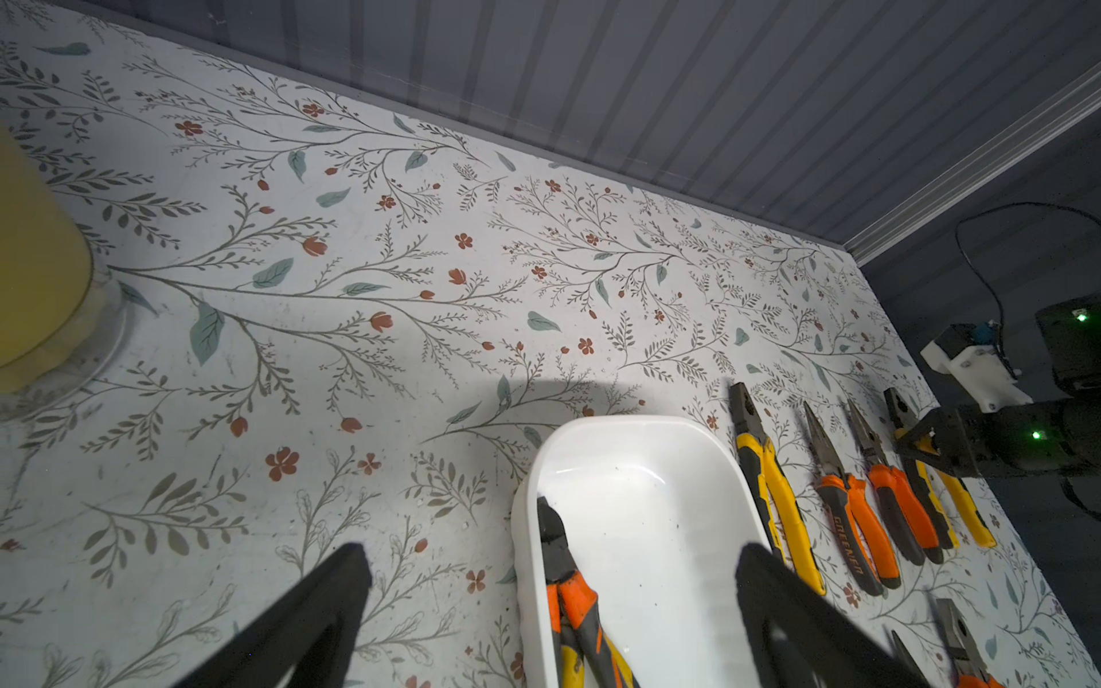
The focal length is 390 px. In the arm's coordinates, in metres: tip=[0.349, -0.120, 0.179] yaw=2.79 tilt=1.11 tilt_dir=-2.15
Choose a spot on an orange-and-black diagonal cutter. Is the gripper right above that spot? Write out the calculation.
Orange-and-black diagonal cutter: pixel (571, 598)
Going straight down, the gripper lands at: (431, 594)
Gap right in the image: about 0.071 m
Gap up in the image: about -0.002 m
Image right, in the arm's axes = (cos(yaw), sin(yaw)) = (cos(2.79), sin(2.79)) = (-0.939, 0.344)
Image up, in the arm's axes = (-sin(yaw), cos(yaw)) = (-0.344, -0.939)
Move = gap right * image right + gap up * image up = 0.071 * (-0.939, 0.344) + (-0.002) * (-0.344, -0.939) = (-0.066, 0.026) m
Target = tip + move = (0.349, -0.120) + (-0.066, 0.026) = (0.283, -0.094) m
Distance to move = sqrt((-0.066)^2 + 0.026^2) = 0.071 m
Lined up (within 0.02 m)? 0.071 >= 0.02, so no
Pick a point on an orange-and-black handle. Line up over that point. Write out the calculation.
Orange-and-black handle: pixel (831, 488)
Going straight down, the gripper lands at: (431, 594)
Gap right in the image: about 0.363 m
Gap up in the image: about 0.085 m
Image right, in the arm's axes = (cos(yaw), sin(yaw)) = (cos(2.79), sin(2.79)) = (-0.939, 0.344)
Image up, in the arm's axes = (-sin(yaw), cos(yaw)) = (-0.344, -0.939)
Move = gap right * image right + gap up * image up = 0.363 * (-0.939, 0.344) + 0.085 * (-0.344, -0.939) = (-0.370, 0.045) m
Target = tip + move = (0.349, -0.120) + (-0.370, 0.045) = (-0.021, -0.075) m
Distance to move = sqrt((-0.370)^2 + 0.045^2) = 0.373 m
Lined up before moving (within 0.02 m)? 0.373 >= 0.02, so no
